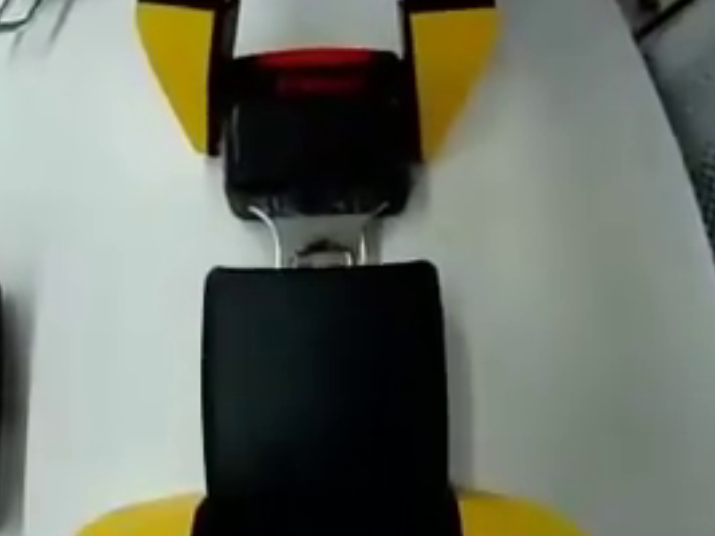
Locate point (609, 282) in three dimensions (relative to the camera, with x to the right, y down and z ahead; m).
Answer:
(0.070, 0.005, 0.148)

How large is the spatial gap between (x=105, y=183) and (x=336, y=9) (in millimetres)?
98

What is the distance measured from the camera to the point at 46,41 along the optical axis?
0.179 meters

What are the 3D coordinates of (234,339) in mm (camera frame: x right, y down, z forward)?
(-23, 14, 104)

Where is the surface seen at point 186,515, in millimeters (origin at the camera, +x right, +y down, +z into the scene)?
(-30, 45, 92)

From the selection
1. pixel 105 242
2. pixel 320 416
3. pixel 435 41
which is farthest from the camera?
pixel 105 242

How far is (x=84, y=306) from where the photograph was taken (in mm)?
142

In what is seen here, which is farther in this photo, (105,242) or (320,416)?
(105,242)

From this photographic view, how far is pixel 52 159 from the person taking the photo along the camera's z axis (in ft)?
0.522

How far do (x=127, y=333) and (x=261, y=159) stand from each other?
0.058 meters

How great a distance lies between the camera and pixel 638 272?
0.489 feet

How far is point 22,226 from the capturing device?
0.494 ft

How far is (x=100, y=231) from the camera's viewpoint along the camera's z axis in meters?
0.150

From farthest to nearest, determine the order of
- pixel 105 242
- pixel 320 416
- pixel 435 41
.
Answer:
1. pixel 105 242
2. pixel 435 41
3. pixel 320 416

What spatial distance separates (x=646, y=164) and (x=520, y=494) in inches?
4.22

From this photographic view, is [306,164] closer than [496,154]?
Yes

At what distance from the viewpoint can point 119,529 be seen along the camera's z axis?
8.7cm

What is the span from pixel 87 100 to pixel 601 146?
168mm

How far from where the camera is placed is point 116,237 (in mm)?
150

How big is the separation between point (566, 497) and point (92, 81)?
0.629ft

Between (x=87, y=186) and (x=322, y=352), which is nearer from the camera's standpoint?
(x=322, y=352)

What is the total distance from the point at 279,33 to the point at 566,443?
0.504 ft

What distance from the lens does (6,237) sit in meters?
0.149
